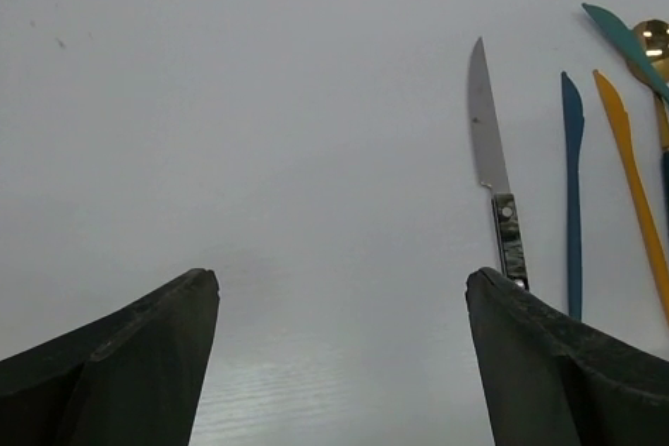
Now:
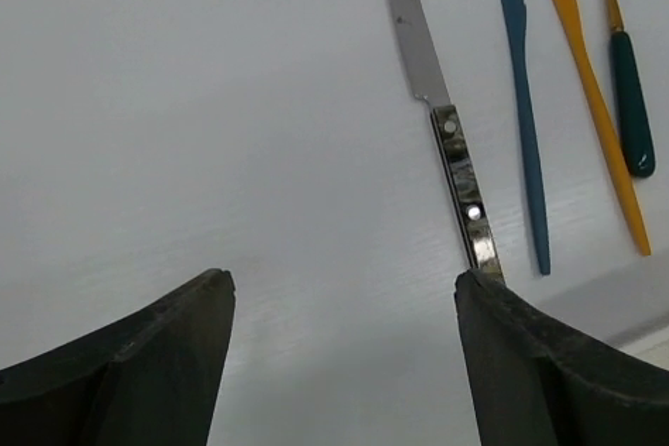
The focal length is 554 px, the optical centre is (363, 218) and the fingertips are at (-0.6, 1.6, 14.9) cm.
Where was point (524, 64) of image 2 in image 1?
[577, 167]
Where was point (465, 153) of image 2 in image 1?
[517, 235]
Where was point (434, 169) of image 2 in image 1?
[490, 246]
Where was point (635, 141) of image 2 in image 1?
out of view
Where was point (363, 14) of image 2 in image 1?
[445, 113]
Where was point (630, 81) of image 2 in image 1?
out of view
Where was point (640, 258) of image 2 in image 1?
out of view
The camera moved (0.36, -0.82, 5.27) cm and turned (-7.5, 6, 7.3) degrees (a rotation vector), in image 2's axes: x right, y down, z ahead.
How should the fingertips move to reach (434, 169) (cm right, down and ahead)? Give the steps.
Match in image 1: (490, 246)
Lens distortion: small
Without the rotation = (490, 246) rotated by (7.5, -6, -7.3) degrees = (428, 161)
Parallax in y = 161 - 169 = -8 px, too small to triangulate
Estimated depth ≈ 27.8 cm
Right of the camera = (x - centre x) * depth / focal length = (434 - 363) * 27.8 / 554 = 3.6 cm
Down from the camera = (y - centre y) * depth / focal length = (169 - 218) * 27.8 / 554 = -2.5 cm
From the fingertips = (right, down, depth) - fingertips = (3.6, -2.5, 27.8) - (-0.6, 1.6, 14.9) = (4.2, -4.1, 12.9) cm
Between the fingers? no
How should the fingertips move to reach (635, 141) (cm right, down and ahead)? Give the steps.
Match in image 1: out of view, so can't triangulate
Estimated depth ≈ 28.7 cm
Right of the camera = (x - centre x) * depth / focal length = (635 - 363) * 28.7 / 554 = 14.1 cm
Down from the camera = (y - centre y) * depth / focal length = (141 - 218) * 28.7 / 554 = -4.0 cm
From the fingertips = (right, down, depth) - fingertips = (14.1, -4.0, 28.7) - (-0.6, 1.6, 14.9) = (14.7, -5.6, 13.8) cm
Between the fingers? no
